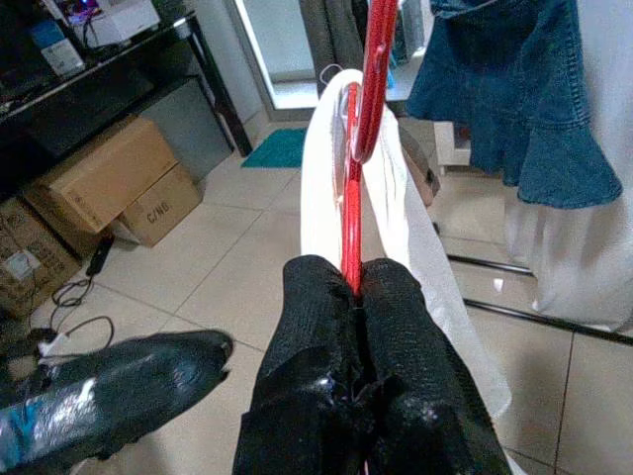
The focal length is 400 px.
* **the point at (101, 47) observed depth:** 152 cm.
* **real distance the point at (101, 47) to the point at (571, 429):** 185 cm.
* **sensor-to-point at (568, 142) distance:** 52 cm.
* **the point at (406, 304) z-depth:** 7 cm.
